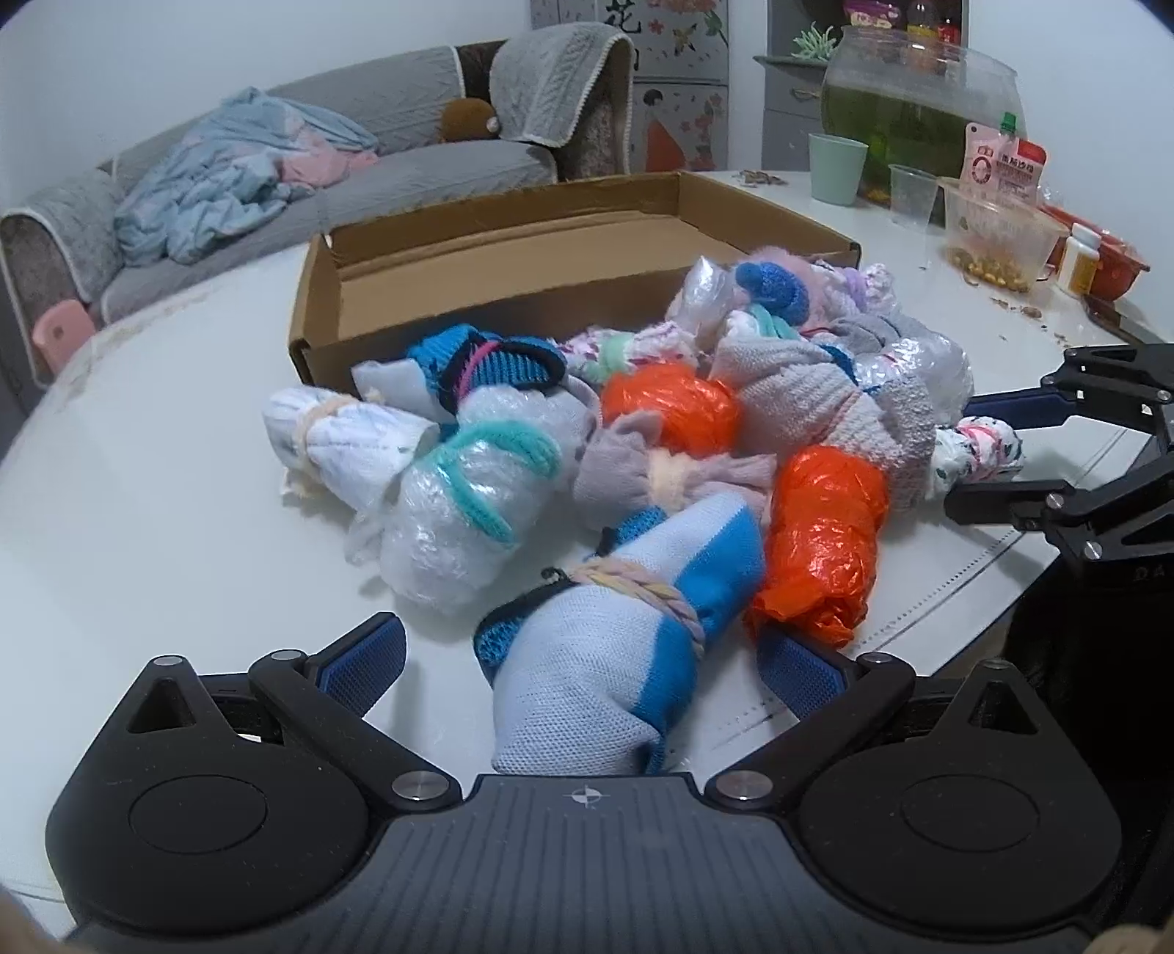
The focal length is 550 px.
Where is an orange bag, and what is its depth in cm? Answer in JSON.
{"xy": [698, 412], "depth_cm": 18.1}
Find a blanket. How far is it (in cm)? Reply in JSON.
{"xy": [218, 187], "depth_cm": 89.0}
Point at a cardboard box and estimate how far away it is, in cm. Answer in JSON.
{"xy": [560, 260], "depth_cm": 36.7}
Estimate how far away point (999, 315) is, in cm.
32.3
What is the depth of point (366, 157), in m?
1.21
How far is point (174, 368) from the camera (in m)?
0.31
